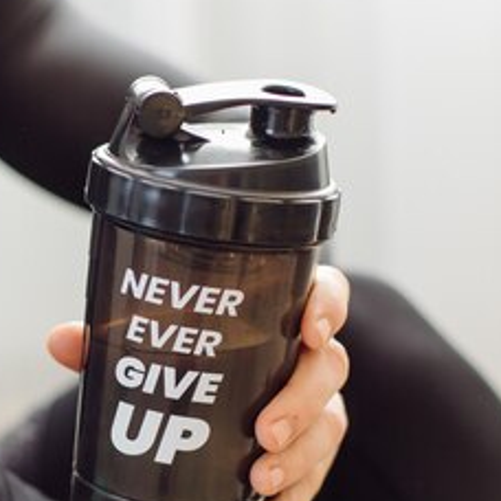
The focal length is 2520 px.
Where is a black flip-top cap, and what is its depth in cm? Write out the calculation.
Position in the image: (218, 163)
Opposite edges: (93, 157), (328, 170)
Apparent size = sqrt((328 - 93)**2 + (170 - 157)**2) = 235 px
Physical size ~ 9.2 cm
Distance = focal length * physical size / apparent size = 2520 * 9.2 / 235 = 98.7 cm
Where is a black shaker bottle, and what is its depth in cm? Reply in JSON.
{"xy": [187, 341], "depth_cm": 99.6}
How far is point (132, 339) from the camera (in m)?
1.006
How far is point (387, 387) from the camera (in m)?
1.296
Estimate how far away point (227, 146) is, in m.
0.990
